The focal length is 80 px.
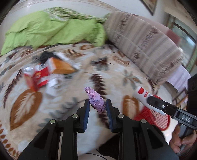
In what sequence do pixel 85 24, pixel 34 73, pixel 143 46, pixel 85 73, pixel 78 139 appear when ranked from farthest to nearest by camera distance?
pixel 85 24 > pixel 143 46 > pixel 85 73 > pixel 34 73 > pixel 78 139

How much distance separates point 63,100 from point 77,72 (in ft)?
0.48

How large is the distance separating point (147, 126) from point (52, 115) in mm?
208

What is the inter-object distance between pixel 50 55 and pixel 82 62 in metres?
0.17

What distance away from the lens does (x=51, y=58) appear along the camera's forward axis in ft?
0.63

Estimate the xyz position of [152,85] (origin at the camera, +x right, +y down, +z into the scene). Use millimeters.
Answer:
(369, 26, 417)

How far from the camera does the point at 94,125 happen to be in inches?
7.25

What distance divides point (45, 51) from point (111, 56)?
1.426 ft

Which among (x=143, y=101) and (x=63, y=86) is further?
(x=63, y=86)

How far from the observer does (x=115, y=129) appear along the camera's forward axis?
0.209 feet

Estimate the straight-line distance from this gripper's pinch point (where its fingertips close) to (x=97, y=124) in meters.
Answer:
0.10

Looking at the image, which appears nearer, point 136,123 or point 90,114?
point 136,123

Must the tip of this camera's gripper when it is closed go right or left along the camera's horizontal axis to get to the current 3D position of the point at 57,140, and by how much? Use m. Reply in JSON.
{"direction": "left", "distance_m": 0.039}

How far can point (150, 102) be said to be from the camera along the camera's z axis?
0.402 feet

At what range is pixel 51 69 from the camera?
0.604 feet

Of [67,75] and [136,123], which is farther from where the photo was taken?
[67,75]

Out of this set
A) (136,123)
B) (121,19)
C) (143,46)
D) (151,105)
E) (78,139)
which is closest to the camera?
(136,123)

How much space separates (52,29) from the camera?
397 millimetres

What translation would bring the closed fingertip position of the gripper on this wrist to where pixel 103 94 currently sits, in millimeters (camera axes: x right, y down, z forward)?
(19, 10, 131)

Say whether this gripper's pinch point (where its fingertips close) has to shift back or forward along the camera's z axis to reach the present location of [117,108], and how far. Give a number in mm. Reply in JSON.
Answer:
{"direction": "back", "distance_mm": 36}

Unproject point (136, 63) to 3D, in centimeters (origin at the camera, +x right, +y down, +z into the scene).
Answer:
(30.6, -14.8, 54.8)

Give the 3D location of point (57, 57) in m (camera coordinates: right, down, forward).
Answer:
(-0.160, -0.098, 0.257)

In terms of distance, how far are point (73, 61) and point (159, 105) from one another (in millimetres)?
394

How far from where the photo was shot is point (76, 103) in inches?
8.36

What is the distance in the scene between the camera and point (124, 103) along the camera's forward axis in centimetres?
26.0

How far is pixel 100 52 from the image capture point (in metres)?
0.53
